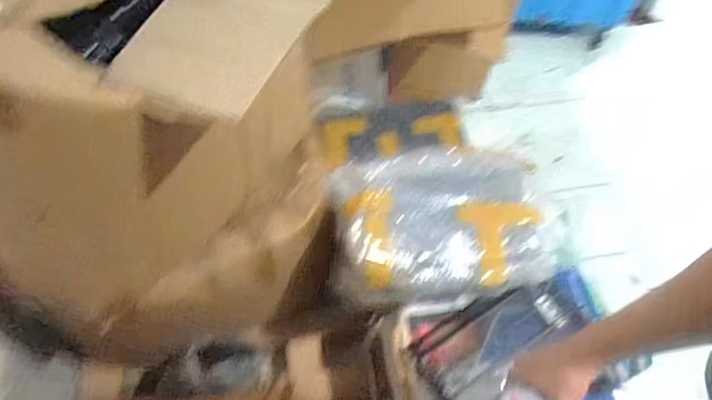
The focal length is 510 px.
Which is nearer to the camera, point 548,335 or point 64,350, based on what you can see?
point 548,335

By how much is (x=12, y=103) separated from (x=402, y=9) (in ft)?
3.72

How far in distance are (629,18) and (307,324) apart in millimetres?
1920

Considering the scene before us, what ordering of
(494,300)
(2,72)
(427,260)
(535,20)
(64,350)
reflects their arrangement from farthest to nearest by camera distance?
(535,20)
(64,350)
(494,300)
(427,260)
(2,72)

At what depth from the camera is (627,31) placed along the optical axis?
217.7 cm

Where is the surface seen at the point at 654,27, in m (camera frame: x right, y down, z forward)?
(1.317, -0.761, 2.223)

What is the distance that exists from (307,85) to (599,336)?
0.88m

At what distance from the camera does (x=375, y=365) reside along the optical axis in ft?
4.35

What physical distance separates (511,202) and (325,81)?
53.4cm

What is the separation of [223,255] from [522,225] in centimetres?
59.7

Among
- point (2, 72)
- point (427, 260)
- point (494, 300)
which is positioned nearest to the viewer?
point (2, 72)

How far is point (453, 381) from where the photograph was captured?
103.0 cm

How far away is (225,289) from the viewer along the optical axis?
1.02 metres

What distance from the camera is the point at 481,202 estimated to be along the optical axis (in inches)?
41.51

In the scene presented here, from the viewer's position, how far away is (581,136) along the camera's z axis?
6.571 feet

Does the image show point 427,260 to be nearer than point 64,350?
Yes

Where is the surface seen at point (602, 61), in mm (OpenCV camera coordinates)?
(1035, -579, 2112)

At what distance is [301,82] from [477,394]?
783 millimetres

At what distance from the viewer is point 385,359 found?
1334 millimetres

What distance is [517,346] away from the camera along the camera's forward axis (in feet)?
3.49

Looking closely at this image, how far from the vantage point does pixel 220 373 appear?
1.22 m

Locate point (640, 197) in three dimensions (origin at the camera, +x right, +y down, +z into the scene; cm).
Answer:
(106.8, -1.0, 188.8)

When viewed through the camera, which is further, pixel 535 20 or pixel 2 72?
pixel 535 20
